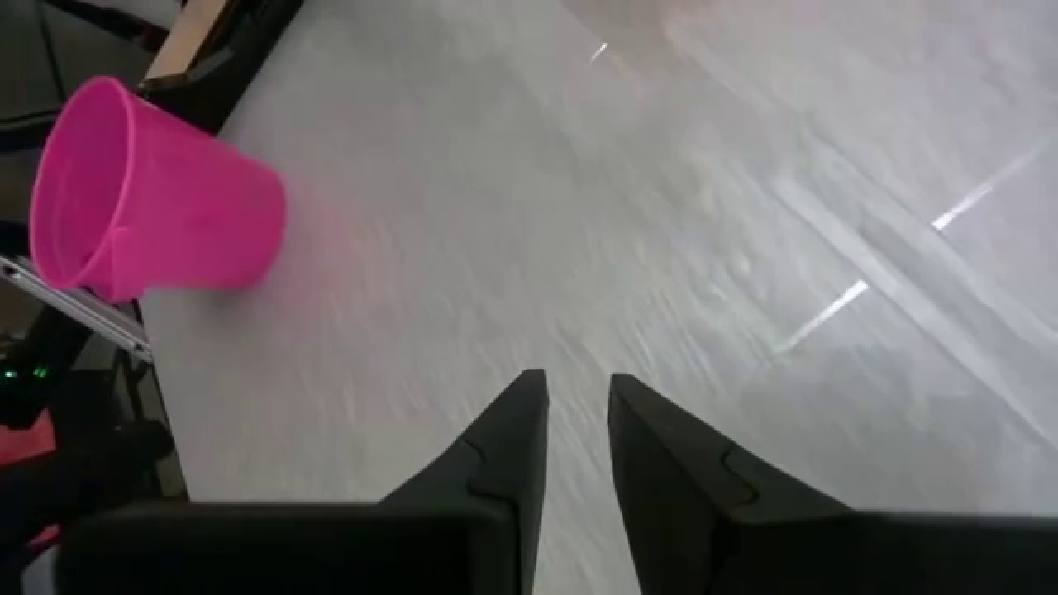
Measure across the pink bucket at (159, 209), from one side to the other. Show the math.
True span ≈ 12.9 cm
Edge pixels: (104, 298), (198, 131)
Span in the image = √((198 - 104)² + (298 - 131)²) = 192 px
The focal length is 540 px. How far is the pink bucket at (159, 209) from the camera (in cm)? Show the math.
Depth = focal length × true span / span in the image = 540 × 12.9 / 192 = 36.3 cm
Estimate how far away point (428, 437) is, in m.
0.322
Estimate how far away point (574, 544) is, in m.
0.266
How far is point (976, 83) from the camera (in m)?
0.205
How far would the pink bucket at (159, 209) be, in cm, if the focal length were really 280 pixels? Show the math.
Depth = focal length × true span / span in the image = 280 × 12.9 / 192 = 18.8 cm
